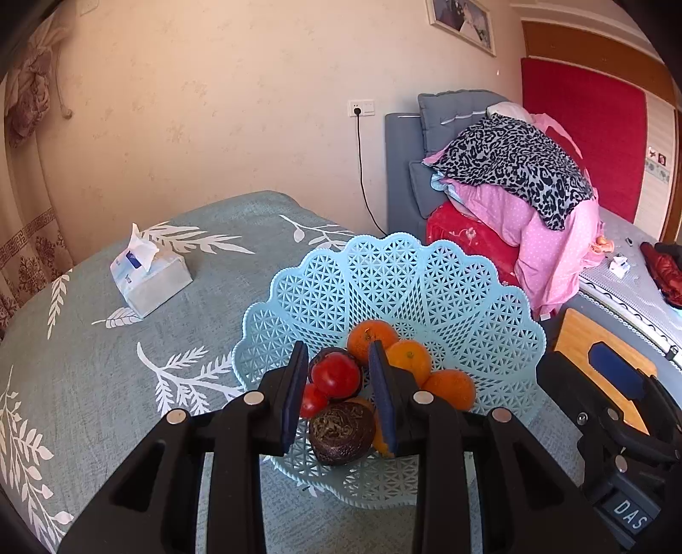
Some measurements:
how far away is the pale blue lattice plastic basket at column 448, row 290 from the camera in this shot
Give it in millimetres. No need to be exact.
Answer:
222 millimeters
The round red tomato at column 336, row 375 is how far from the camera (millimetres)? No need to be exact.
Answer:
157 millimeters
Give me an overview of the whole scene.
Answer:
A basket of fruit and other produce sits on a cloth-covered table, with a pack of tissues off to the left. Behind it is a room with a pile of clothes and fabric near a bed, and a framed picture on the wall. A black two-fingered gripper reaches in from the bottom of the view.
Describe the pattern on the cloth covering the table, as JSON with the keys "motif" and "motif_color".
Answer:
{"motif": "leafy sprigs", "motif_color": "white"}
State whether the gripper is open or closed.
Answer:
The gripper is open.
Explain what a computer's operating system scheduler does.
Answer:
It decides which process or thread gets to run on the processor and when.
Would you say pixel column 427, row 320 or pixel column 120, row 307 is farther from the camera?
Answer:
pixel column 120, row 307
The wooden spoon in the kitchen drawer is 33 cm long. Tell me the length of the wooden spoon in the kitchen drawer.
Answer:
33 cm
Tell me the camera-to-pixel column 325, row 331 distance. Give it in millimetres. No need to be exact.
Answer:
228 millimeters
